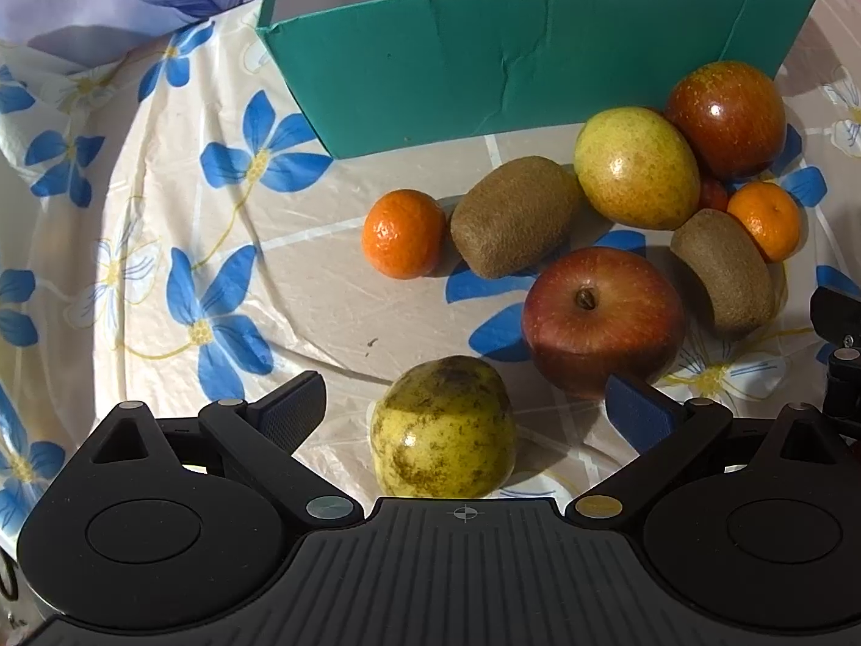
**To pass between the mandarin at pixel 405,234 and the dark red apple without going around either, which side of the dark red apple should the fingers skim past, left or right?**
left

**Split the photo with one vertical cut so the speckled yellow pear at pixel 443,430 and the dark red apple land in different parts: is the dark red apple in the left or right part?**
right

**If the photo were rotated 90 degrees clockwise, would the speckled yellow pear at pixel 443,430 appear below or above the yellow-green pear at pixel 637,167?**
above

